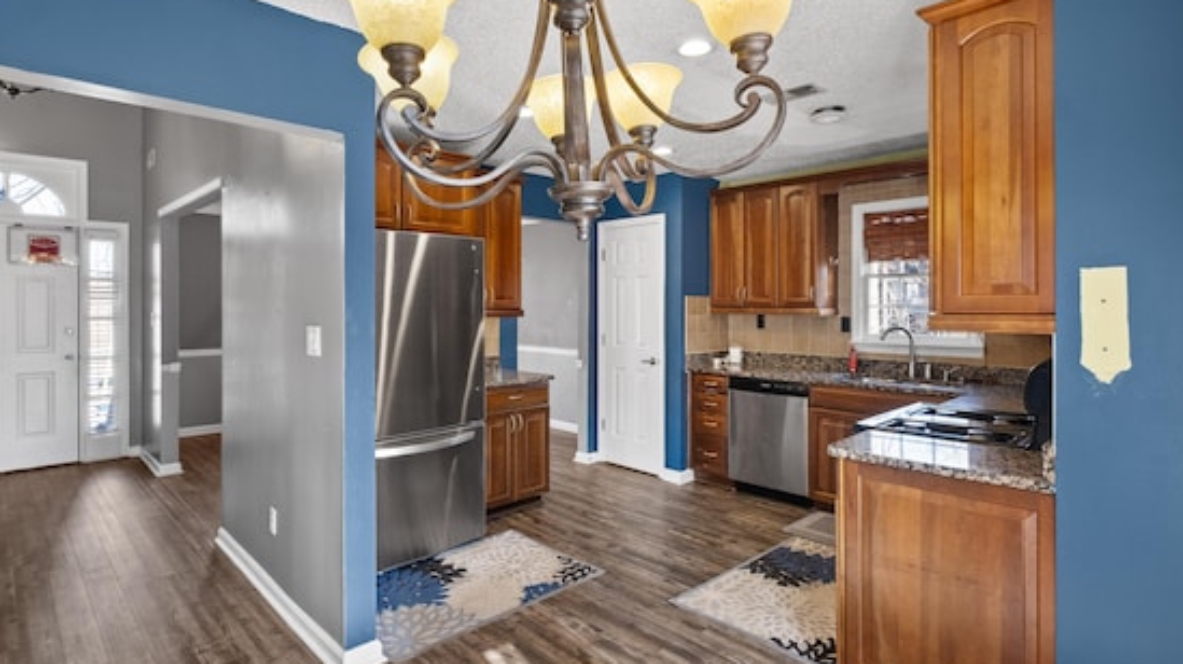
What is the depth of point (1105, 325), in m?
1.675
